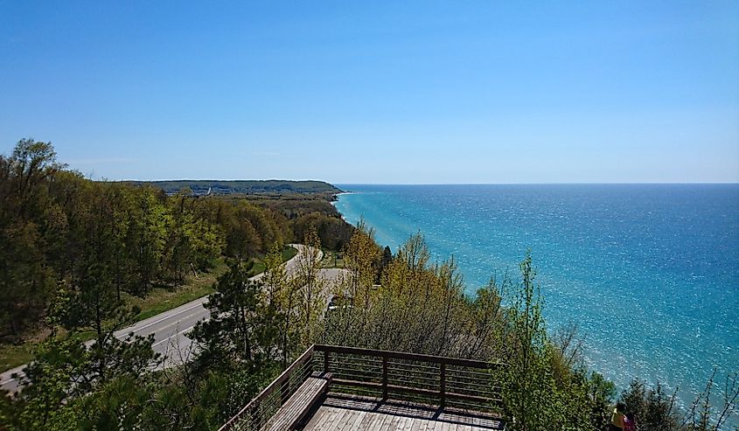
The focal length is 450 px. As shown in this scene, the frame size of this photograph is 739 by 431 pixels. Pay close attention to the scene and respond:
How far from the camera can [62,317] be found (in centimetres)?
1330

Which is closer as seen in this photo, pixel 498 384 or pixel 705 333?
pixel 498 384

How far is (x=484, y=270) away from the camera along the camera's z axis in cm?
4622

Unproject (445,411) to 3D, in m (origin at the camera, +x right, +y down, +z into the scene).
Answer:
(1.39, 3.57, 8.18)

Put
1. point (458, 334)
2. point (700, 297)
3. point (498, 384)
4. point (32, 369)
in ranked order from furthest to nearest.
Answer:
point (700, 297)
point (458, 334)
point (32, 369)
point (498, 384)

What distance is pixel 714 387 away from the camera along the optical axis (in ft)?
69.8

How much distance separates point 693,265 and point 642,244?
19.0 meters

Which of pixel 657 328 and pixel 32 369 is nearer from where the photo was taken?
pixel 32 369

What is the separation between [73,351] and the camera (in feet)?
30.0

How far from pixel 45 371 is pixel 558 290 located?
39.8 meters

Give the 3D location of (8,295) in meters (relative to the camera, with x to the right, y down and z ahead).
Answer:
(-13.29, 2.96, 16.53)

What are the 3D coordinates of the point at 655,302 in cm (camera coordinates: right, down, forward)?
(2383, 729, 3744)

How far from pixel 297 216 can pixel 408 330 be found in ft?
190

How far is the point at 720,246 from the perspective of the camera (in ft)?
213

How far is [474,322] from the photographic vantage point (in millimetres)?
13594

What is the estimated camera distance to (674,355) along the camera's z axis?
2603cm

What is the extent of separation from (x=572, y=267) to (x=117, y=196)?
46406mm

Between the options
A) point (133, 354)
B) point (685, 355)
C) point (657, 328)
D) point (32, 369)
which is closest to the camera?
point (32, 369)

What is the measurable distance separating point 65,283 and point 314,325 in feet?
42.6

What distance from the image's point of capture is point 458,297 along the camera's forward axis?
1570cm

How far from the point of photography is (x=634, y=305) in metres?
36.7

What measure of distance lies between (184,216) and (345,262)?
23519mm
